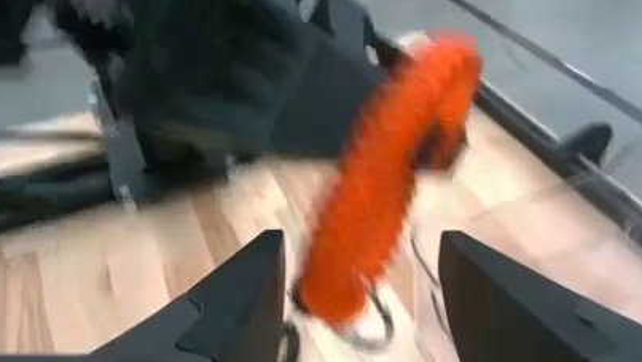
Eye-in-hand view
**Question:** Depth comparison between the point at (429, 327) and the point at (494, 56): which is farther?
**Answer:** the point at (494, 56)

**Question:** Need depth of the point at (131, 147) from the camera. Answer in inches.
**Answer:** 21.1 in

**Question:** How far back from the lens is the point at (313, 356) in inches?
**Answer:** 15.5 in

**Question:** Nearer to camera: the point at (587, 37), or the point at (618, 160)?
**Answer:** the point at (618, 160)

